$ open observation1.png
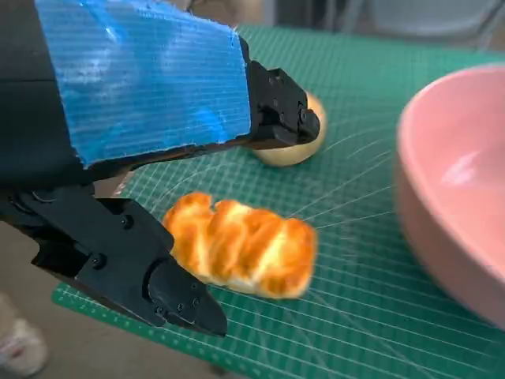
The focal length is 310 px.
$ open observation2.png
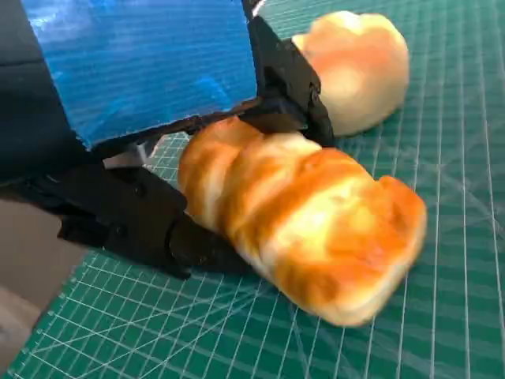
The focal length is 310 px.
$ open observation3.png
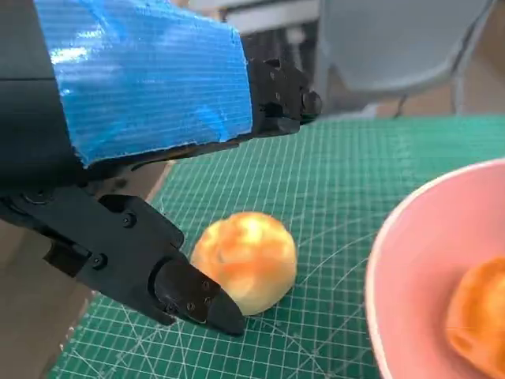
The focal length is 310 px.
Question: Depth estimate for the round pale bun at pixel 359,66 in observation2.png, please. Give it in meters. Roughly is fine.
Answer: approximately 0.15 m

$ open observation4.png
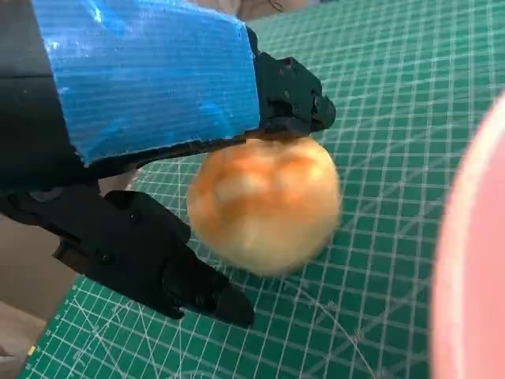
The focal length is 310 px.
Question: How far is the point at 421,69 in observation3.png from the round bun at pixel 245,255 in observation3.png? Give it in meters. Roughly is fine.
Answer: approximately 0.82 m

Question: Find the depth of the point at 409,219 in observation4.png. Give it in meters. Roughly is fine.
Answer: approximately 0.14 m

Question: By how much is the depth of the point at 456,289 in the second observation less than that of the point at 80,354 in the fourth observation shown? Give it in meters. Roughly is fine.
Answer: 0.06 m

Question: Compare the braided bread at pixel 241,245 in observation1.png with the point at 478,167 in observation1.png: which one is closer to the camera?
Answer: the braided bread at pixel 241,245 in observation1.png

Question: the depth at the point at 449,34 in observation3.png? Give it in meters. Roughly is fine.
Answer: approximately 0.73 m

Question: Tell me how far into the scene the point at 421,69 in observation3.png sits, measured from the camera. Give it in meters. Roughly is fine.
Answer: approximately 0.80 m

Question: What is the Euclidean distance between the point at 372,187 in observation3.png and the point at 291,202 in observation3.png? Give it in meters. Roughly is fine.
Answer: approximately 0.08 m

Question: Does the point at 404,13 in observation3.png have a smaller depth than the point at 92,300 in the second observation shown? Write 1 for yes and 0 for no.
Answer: 0

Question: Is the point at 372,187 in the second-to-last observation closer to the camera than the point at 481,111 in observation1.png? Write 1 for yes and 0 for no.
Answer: 0

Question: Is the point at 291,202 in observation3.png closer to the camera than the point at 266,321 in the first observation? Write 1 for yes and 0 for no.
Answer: 0

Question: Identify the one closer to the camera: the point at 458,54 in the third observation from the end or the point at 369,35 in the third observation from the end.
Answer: the point at 369,35 in the third observation from the end

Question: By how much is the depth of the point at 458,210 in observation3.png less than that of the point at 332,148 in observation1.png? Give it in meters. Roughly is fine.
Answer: 0.12 m

